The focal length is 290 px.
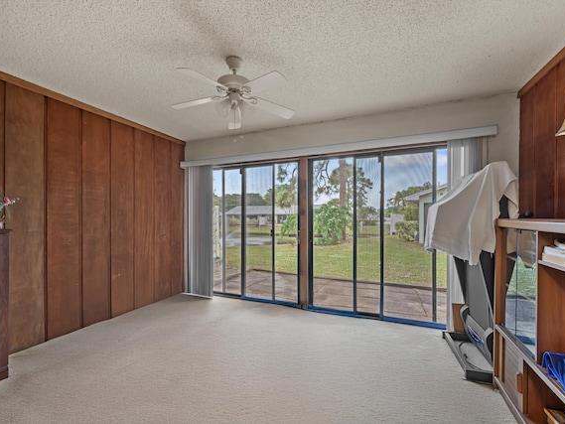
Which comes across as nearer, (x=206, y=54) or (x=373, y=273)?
(x=206, y=54)

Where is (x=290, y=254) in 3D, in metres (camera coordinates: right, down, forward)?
(0.12, 0.63, 4.32)

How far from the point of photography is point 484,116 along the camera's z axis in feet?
10.3

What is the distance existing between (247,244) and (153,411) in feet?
9.27

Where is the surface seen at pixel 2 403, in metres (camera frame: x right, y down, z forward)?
(-1.95, 1.34, 1.98)

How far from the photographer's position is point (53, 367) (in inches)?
96.3

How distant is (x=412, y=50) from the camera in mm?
2248

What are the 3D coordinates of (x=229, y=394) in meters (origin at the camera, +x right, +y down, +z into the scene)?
(-0.39, 1.35, 2.13)

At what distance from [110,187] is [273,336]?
8.88 ft

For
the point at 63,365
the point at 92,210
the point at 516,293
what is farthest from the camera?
the point at 92,210

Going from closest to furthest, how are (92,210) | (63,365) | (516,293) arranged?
(516,293) → (63,365) → (92,210)

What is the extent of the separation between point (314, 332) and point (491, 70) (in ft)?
10.0

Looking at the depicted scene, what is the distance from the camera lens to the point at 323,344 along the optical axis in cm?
296

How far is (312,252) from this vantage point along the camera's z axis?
416 cm

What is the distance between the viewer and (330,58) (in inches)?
92.2

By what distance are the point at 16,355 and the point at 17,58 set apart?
8.57 ft

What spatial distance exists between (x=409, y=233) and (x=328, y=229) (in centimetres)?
103

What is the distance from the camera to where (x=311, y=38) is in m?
2.08

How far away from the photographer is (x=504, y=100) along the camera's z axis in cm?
307

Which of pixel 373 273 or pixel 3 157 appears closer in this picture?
pixel 3 157

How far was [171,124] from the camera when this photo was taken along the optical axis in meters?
4.01

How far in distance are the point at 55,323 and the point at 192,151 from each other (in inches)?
118

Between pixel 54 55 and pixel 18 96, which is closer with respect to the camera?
pixel 54 55
